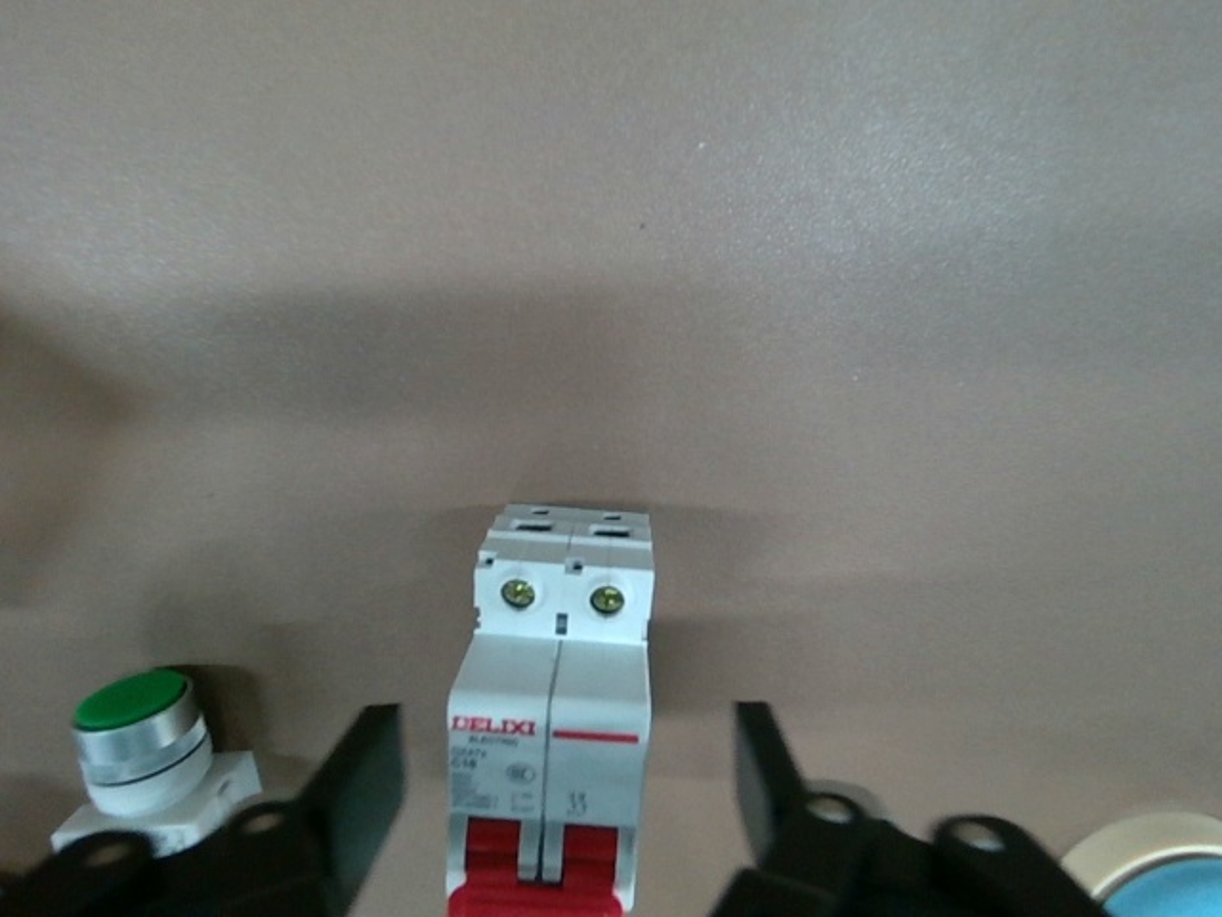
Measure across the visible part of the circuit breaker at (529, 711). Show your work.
True size ≈ 3.6 cm
Endpoints: (447, 709), (649, 714)
Apparent size = √((649 − 447)² + (714 − 709)²) = 202 px
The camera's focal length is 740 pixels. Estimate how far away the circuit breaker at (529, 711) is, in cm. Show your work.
Depth = focal length × true size ÷ apparent size = 740 × 3.6 ÷ 202 = 13.2 cm
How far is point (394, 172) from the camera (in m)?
0.17
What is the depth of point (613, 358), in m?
0.18
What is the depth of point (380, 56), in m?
0.16
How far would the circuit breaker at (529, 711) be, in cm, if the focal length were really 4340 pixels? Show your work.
Depth = focal length × true size ÷ apparent size = 4340 × 3.6 ÷ 202 = 77.3 cm
